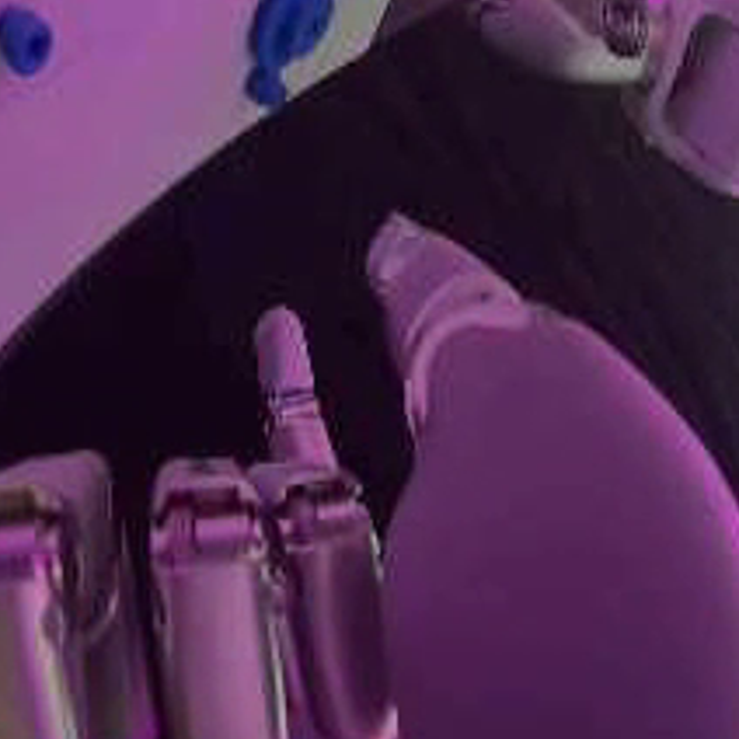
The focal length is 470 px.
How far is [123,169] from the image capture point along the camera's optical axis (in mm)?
210

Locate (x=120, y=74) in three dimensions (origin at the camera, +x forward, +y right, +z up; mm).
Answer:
(166, -102, 97)

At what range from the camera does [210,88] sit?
0.234 metres

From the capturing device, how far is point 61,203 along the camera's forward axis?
0.181m

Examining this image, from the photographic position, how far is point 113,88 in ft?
0.549

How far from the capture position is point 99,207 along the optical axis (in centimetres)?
21.1

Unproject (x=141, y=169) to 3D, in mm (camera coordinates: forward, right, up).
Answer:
(225, -119, 84)

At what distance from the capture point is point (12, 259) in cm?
16.9

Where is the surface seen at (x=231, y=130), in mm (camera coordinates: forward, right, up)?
(286, -90, 124)

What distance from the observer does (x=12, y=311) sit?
0.189 m

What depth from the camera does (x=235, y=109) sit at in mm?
273

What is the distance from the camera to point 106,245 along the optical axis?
0.780ft
